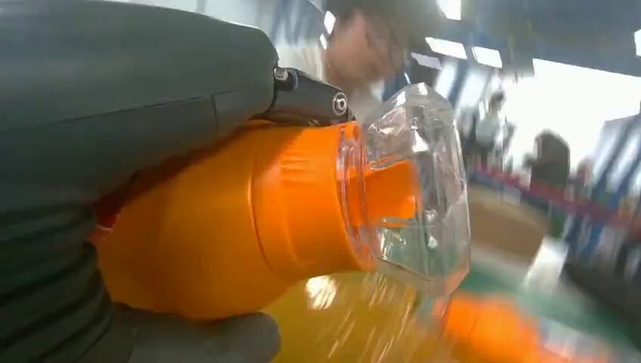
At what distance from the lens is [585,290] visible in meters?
0.798

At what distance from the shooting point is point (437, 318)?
379 mm

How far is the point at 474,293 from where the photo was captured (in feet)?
1.906

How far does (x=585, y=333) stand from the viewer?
0.574 meters

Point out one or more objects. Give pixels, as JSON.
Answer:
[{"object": "bottle", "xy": [250, 219]}]

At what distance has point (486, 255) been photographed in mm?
819
